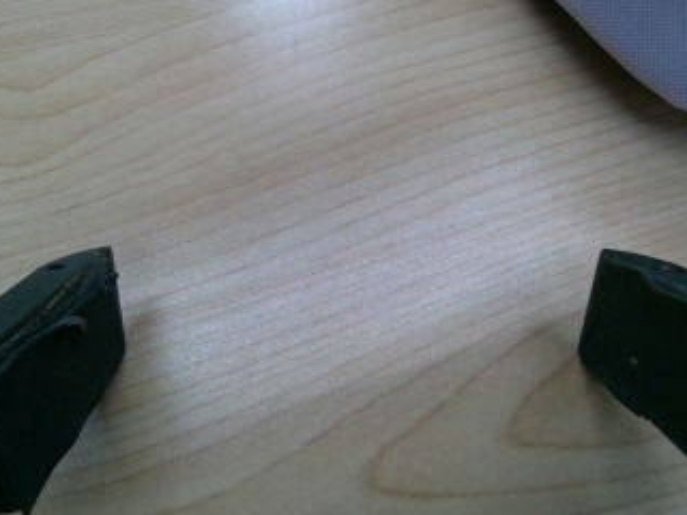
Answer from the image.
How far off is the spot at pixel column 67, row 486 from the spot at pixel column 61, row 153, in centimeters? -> I'd say 7.7 centimeters.
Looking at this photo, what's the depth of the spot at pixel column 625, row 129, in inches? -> 4.9 inches.
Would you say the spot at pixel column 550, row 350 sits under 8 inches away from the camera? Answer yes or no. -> Yes
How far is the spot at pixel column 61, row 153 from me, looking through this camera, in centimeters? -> Somewhere near 11.1 centimeters.
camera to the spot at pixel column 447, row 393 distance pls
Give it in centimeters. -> Somewhere near 9.4 centimeters.
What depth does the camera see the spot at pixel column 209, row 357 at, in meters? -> Approximately 0.093 meters.
